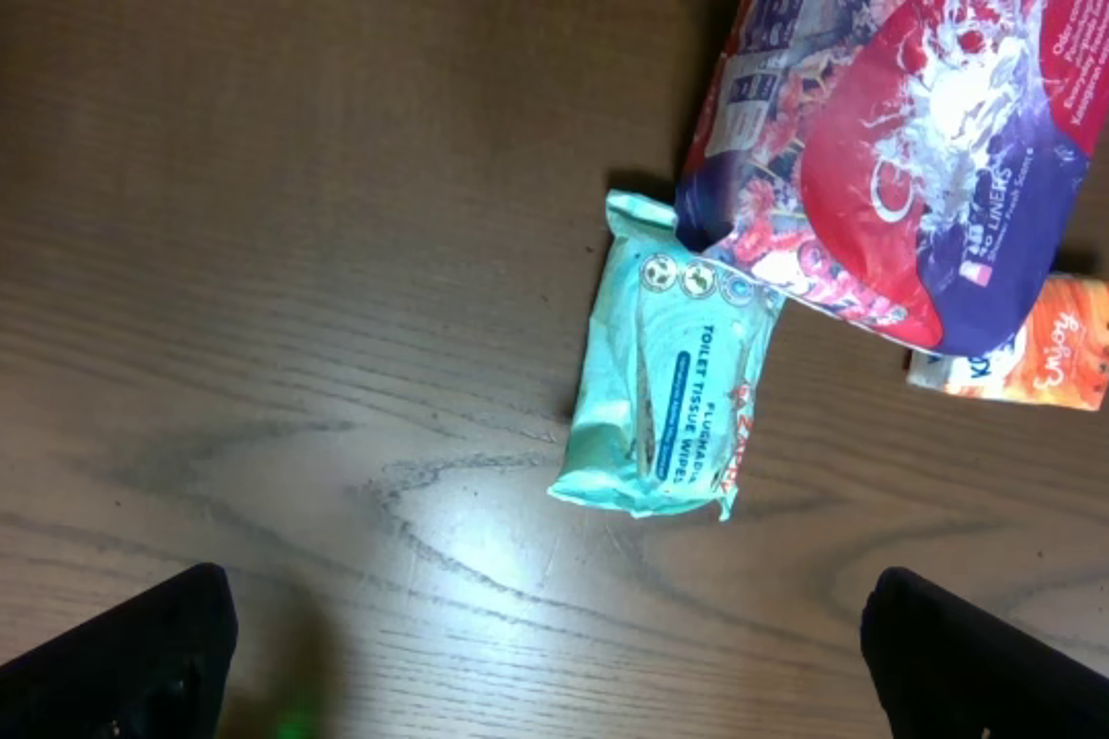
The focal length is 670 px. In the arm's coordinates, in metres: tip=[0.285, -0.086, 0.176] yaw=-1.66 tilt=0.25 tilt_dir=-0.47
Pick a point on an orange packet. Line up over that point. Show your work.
Orange packet: at (1048, 368)
Spot straight below the gripper: (501, 350)
Error right in the picture ≈ 0.217 m
Error up in the picture ≈ -0.003 m
Picture right, in the arm's axes = (cos(yaw), sin(yaw)) = (cos(-1.66), sin(-1.66)) = (-0.089, -0.996)
Picture up, in the arm's axes = (-sin(yaw), cos(yaw)) = (0.996, -0.089)
Move = error right × picture right + error up × picture up = 0.217 × (-0.089, -0.996) + (-0.003) × (0.996, -0.089) = (-0.022, -0.216) m
Goal = tip + move = (0.285, -0.086) + (-0.022, -0.216) = (0.263, -0.302) m
Distance to move = √((-0.022)² + (-0.216)²) = 0.217 m
Lined up already (within 0.02 m)? 0.217 ≥ 0.02, so no
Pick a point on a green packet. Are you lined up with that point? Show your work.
Green packet: at (684, 317)
Spot straight below the gripper: (501, 350)
Error right in the picture ≈ 0.067 m
Error up in the picture ≈ 0.018 m
Picture right, in the arm's axes = (cos(yaw), sin(yaw)) = (cos(-1.66), sin(-1.66)) = (-0.089, -0.996)
Picture up, in the arm's axes = (-sin(yaw), cos(yaw)) = (0.996, -0.089)
Move = error right × picture right + error up × picture up = 0.067 × (-0.089, -0.996) + 0.018 × (0.996, -0.089) = (0.012, -0.068) m
Goal = tip + move = (0.285, -0.086) + (0.012, -0.068) = (0.297, -0.154) m
Distance to move = √(0.012² + (-0.068)²) = 0.069 m
Lined up (within 0.02 m)? 0.069 ≥ 0.02, so no
